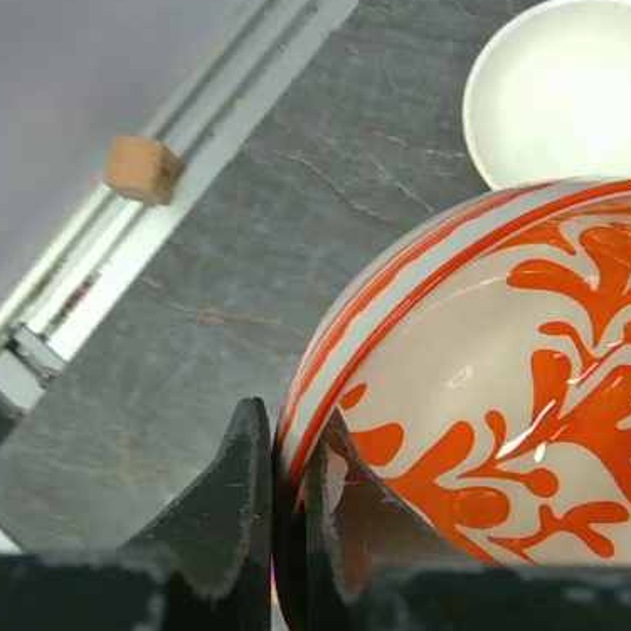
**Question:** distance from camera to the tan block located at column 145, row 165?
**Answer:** roughly 41.0 cm

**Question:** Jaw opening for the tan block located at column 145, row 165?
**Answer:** roughly 3.9 cm

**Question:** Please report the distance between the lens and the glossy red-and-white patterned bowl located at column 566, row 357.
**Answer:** roughly 17.2 cm

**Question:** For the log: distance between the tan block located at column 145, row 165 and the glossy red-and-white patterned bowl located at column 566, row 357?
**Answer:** roughly 29.8 cm

